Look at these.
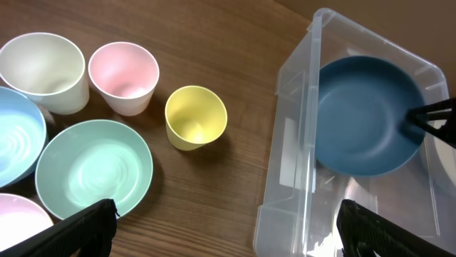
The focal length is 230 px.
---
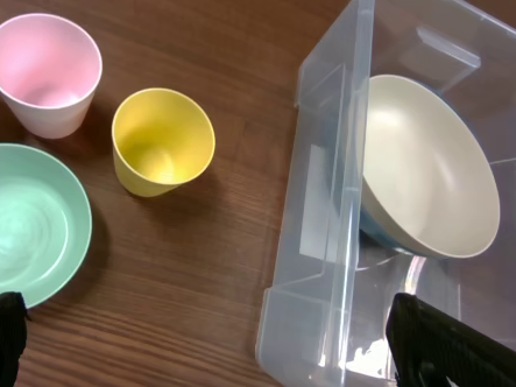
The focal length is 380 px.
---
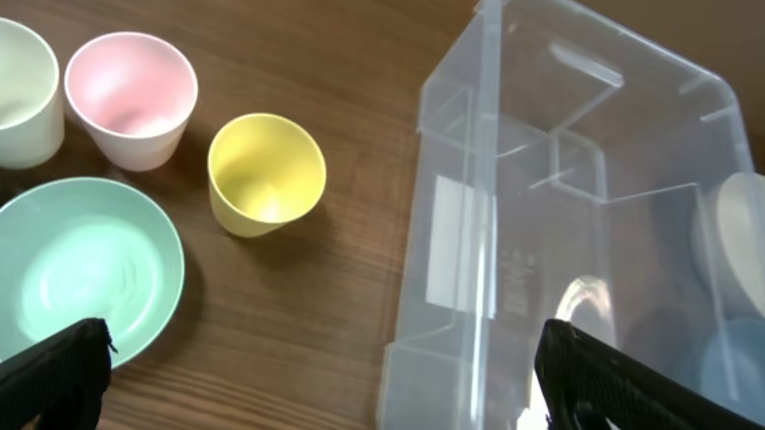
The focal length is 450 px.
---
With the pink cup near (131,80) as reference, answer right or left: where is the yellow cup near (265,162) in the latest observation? right
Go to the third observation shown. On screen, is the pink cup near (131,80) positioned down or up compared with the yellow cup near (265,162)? up
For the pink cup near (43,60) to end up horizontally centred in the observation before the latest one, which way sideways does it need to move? right
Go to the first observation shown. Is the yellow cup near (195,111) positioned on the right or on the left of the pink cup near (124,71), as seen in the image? right
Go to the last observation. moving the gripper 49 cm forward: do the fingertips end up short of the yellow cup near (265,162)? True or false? False
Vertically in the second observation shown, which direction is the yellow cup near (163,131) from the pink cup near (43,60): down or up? down
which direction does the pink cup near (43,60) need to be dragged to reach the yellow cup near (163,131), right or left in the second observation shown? right
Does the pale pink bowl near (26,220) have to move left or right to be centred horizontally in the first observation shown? right
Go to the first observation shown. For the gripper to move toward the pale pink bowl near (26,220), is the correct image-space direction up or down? down
